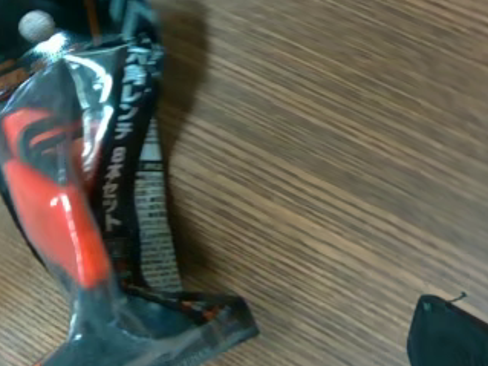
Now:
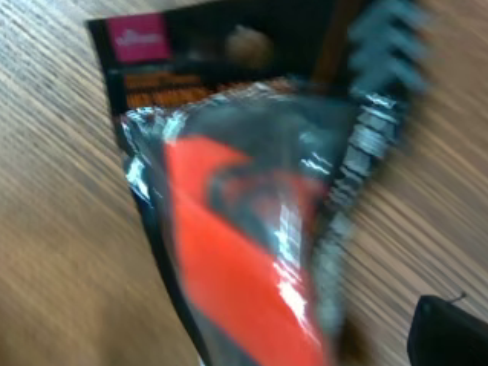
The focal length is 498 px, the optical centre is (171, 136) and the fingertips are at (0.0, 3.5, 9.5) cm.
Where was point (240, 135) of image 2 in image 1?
[39, 97]
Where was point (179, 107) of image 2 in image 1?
[10, 90]
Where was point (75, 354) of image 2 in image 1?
out of view
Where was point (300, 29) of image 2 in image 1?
[64, 0]
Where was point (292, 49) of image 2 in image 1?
[66, 18]
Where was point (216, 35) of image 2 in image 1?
[12, 23]
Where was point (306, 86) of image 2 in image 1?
[90, 45]
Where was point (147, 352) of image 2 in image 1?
[39, 297]
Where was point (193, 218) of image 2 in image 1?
[15, 171]
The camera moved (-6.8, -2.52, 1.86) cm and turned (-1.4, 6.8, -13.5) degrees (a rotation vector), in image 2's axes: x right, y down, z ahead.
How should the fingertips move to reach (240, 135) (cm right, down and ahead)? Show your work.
Match in image 1: (39, 97)
Lens distortion: small
Corrected for the turn = (39, 97) rotated by (1.4, -6.8, 13.5) degrees = (-12, 45)
Disparity in x = -12 - 240 = -252 px
Pixels from centre = -12 - 171 = -183 px
Depth = (focal length * move right - pixels from centre * move ahead) / disparity = (498 * (-6.8) - (-183) * 1.86) / (-252) = (-3386.4 - (-340.38)) / (-252) = -3046.02 / (-252) = 12.1 cm
Right of the camera = (x - centre x) * depth / focal length = (240 - 171) * 12.1 / 498 = 1.7 cm
Down from the camera = (y - centre y) * depth / focal length = (135 - 136) * 12.1 / 498 = 0.0 cm
Offset = (right, down, depth) - fingertips = (1.7, 0.0, 12.1) - (0.0, 3.5, 9.5) = (1.7, -3.5, 2.6) cm
Between the fingers? no
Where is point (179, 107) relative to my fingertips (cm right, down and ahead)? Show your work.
Match in image 1: (10, 90)
Lens distortion: small
Corrected for the turn = (10, 90) rotated by (1.4, -6.8, 13.5) degrees = (-41, 30)
Disparity in x = -41 - 179 = -220 px
Pixels from centre = -41 - 171 = -212 px
Depth = (focal length * move right - pixels from centre * move ahead) / disparity = (498 * (-6.8) - (-212) * 1.86) / (-220) = (-3386.4 - (-394.32)) / (-220) = -2992.08 / (-220) = 13.6 cm
Right of the camera = (x - centre x) * depth / focal length = (179 - 171) * 13.6 / 498 = 0.2 cm
Down from the camera = (y - centre y) * depth / focal length = (107 - 136) * 13.6 / 498 = -0.8 cm
Offset = (right, down, depth) - fingertips = (0.2, -0.8, 13.6) - (0.0, 3.5, 9.5) = (0.2, -4.3, 4.1) cm
Between the fingers? no
